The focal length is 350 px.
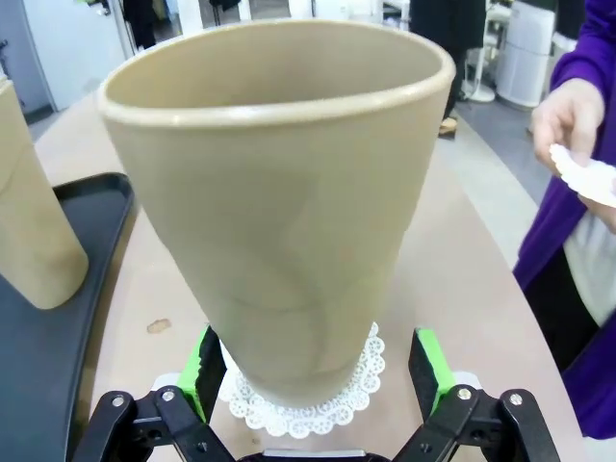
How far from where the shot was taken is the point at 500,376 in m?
0.17

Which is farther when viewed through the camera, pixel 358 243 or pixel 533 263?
pixel 533 263

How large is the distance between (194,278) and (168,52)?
6.8 centimetres

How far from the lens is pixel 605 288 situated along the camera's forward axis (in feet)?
0.88

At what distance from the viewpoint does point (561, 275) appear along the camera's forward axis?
34.7cm

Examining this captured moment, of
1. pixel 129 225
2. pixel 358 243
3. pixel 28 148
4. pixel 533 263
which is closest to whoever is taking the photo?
pixel 358 243

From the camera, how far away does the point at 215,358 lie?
12.7 cm

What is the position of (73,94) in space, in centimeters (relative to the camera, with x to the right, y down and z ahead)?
(-277.0, -166.7, 310.6)

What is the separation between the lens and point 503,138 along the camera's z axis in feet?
6.52

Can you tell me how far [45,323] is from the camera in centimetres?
20.0

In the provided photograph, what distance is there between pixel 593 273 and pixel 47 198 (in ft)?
1.61

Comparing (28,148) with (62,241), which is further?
(62,241)

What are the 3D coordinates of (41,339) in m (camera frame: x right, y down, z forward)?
(-0.197, 0.072, 0.191)

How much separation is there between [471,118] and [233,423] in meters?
2.48

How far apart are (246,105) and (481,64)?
109.38 inches

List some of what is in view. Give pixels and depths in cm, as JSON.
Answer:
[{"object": "coaster", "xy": [327, 411], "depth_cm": 16.3}]

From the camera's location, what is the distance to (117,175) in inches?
12.03

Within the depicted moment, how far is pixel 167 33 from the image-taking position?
2.99 meters
